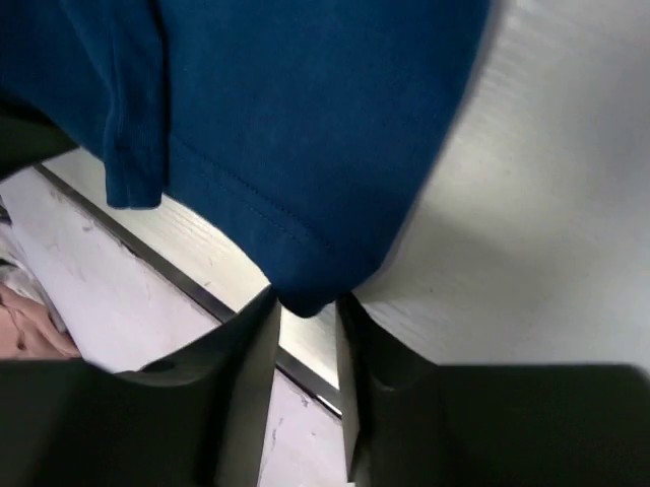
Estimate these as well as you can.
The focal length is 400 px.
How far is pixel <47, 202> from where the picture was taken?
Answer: Around 10.3 inches
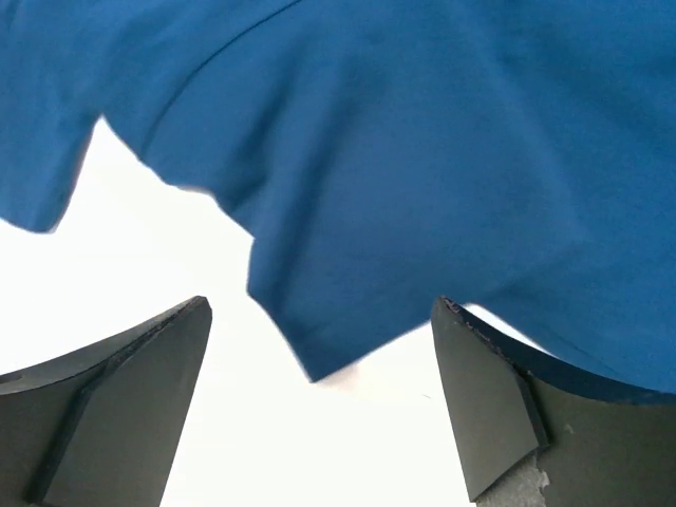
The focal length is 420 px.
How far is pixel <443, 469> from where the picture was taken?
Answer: Around 8.3 inches
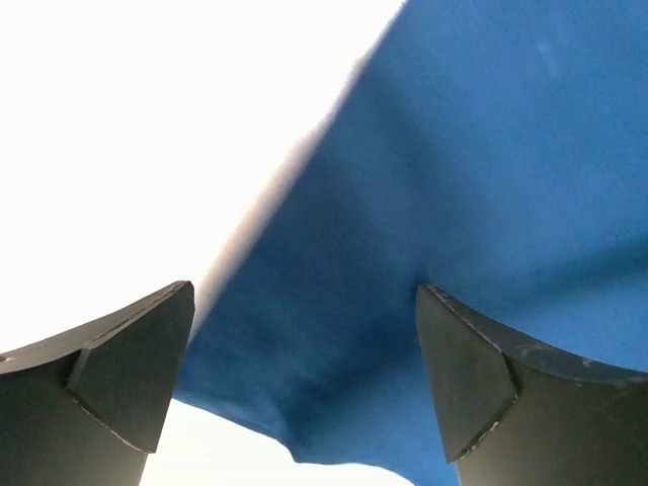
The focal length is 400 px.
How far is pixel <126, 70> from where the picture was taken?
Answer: Around 4.8 inches
